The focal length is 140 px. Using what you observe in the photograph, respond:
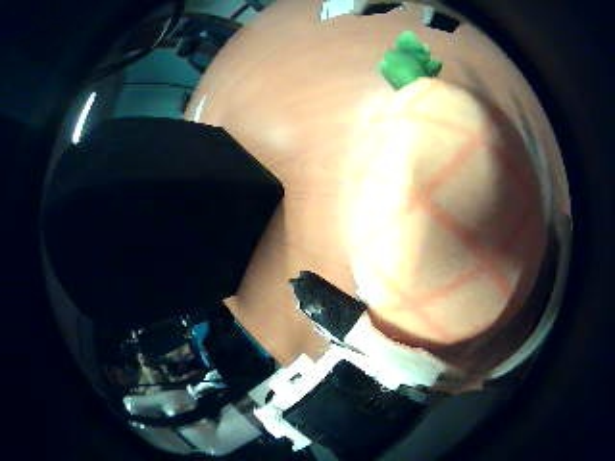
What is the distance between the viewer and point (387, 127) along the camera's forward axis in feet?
0.282

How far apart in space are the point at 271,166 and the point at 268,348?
0.346 m

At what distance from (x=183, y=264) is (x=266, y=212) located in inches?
4.28

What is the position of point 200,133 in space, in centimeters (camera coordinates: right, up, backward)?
(-15.9, 14.4, -16.7)

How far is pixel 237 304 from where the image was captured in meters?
0.294

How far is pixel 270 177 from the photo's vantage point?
153 mm

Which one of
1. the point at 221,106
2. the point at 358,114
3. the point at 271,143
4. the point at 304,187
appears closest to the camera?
the point at 358,114

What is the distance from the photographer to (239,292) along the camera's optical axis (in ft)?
0.894

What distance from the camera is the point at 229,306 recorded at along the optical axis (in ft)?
1.097

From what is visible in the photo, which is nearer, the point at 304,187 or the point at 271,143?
the point at 304,187

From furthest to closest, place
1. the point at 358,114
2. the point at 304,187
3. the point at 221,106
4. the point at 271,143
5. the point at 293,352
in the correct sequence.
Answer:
the point at 221,106 → the point at 293,352 → the point at 271,143 → the point at 304,187 → the point at 358,114

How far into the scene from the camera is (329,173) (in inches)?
4.80

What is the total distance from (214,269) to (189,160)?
0.452 feet

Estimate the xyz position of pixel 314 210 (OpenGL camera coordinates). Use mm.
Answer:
(10, 15, -137)

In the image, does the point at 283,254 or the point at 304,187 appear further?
the point at 283,254

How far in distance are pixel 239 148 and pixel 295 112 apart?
0.103m

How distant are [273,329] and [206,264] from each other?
0.160 meters

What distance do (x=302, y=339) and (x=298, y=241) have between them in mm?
145

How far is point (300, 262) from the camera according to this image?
6.09 inches

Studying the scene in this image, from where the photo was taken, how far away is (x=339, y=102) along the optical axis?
0.105m

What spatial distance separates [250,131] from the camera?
190mm

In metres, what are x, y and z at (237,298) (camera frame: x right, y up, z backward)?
(-0.149, -0.163, -0.286)

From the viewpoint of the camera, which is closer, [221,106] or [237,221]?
[237,221]
